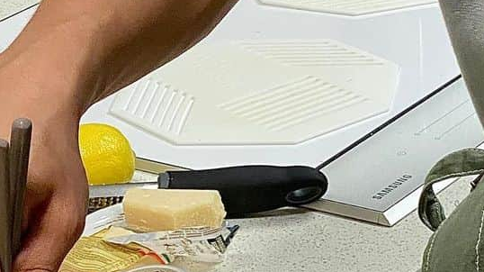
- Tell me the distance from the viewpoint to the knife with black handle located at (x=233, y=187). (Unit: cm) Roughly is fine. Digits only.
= 161
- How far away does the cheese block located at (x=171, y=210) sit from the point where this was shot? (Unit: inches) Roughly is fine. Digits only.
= 62
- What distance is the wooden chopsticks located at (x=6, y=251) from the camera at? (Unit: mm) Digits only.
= 1188
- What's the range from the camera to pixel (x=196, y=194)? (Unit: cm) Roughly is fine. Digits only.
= 158
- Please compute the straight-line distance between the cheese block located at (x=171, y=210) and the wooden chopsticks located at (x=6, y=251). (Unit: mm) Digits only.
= 386
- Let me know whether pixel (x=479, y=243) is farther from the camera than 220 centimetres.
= No.
